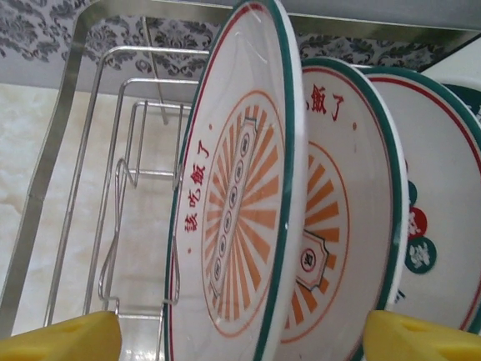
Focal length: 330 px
Operator: What is the separation between the fingertips and the dish rack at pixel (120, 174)? Measure in m.
Robot: about 0.227 metres
Operator: How much lateral travel brings the tool tip in line with the round plate at pixel (350, 263)? Measure in m.
Robot: 0.044 metres to the right
Operator: Quick check: fingertips to the round plate at pixel (350, 263), along the approach axis, how far? Measure in m.
Robot: about 0.040 metres
